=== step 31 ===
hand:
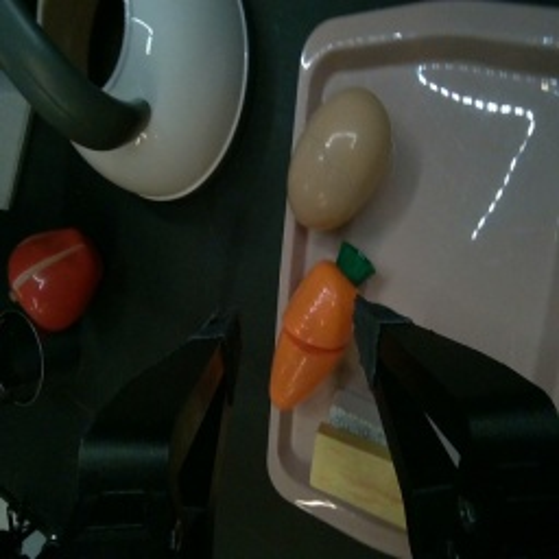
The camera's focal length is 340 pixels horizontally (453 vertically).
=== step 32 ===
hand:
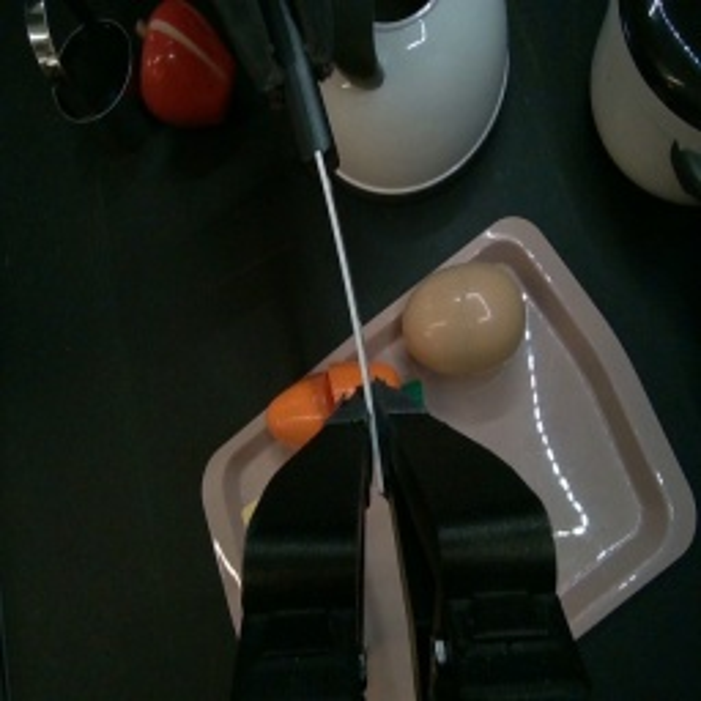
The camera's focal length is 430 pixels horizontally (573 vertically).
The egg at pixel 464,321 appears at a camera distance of 19.5 centimetres.
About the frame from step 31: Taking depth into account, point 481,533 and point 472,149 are 14.1 centimetres apart.
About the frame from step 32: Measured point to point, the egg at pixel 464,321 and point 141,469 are 19.3 centimetres apart.
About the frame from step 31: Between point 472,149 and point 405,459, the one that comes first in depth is point 405,459.
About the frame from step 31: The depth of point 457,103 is 16.8 centimetres.
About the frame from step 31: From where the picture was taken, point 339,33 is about 17.2 centimetres away.
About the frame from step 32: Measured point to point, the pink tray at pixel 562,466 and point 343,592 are 17.5 centimetres apart.
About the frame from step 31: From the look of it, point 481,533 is 6.9 centimetres from the camera.
